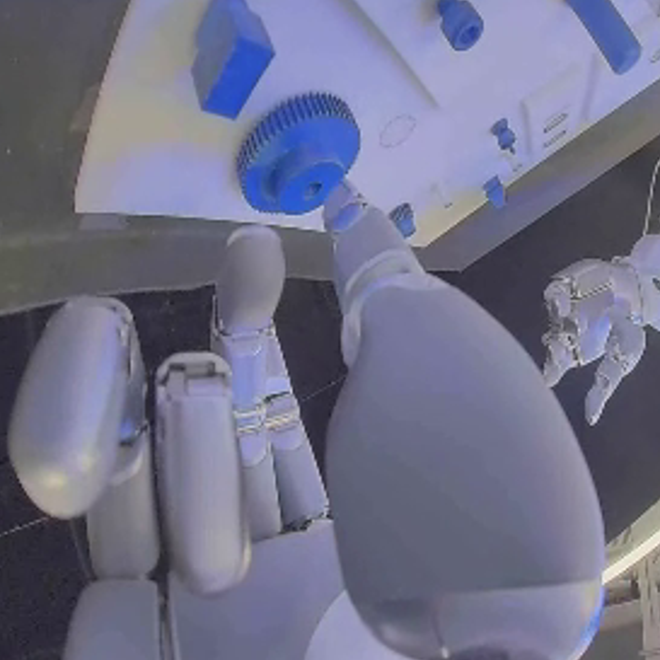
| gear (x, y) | (300, 151) |
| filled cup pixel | filled cup not visible |
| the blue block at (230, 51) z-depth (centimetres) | 6.6 |
